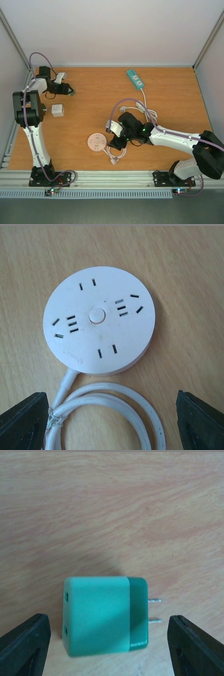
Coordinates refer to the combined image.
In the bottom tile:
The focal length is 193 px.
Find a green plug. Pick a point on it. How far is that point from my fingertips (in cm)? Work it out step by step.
Where the fingertips would meet: pixel (108, 624), depth ≈ 9.5 cm
Green plug: pixel (99, 620), depth ≈ 9.7 cm
Ahead = object depth - fingertip depth = 9.7 - 9.5 = 0.2 cm
Right of the fingertips ≈ -0.5 cm
Down from the fingertips ≈ -0.2 cm
Total distance = √(ahead² + right² + down²) = √(0.2² + (-0.5)² + (-0.2)²) = 0.6 cm
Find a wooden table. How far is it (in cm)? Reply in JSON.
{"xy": [109, 499], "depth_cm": 13.6}
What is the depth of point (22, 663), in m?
0.069
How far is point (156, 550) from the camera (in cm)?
14.7
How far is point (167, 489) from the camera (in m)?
0.158
